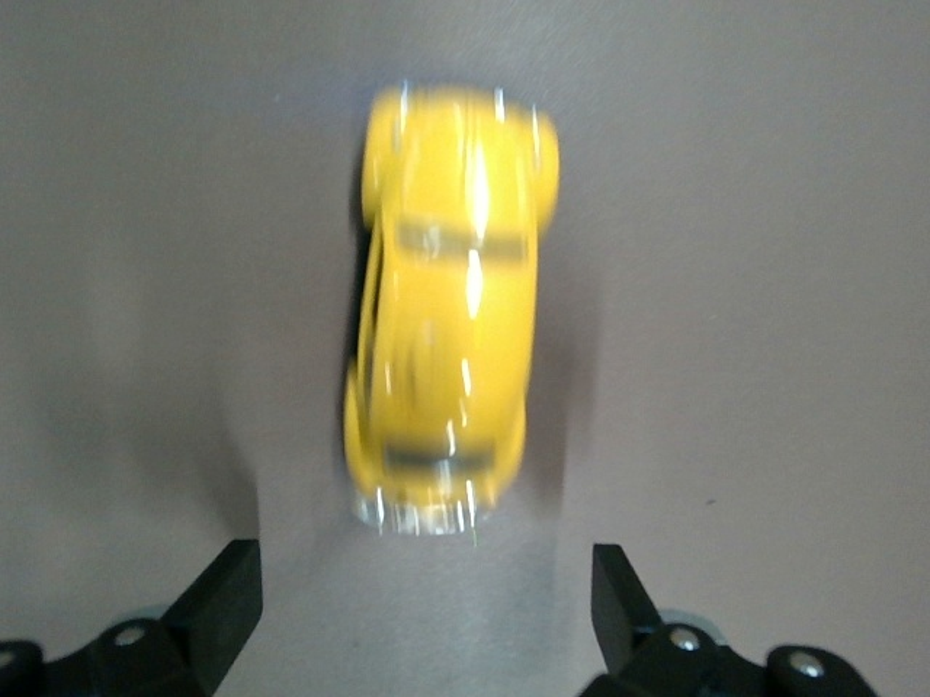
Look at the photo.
At which pixel can you see the yellow beetle car, and how far away, in meters?
Answer: (446, 307), 0.12 metres
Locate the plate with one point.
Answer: I can't tell, because I don't see any plate.
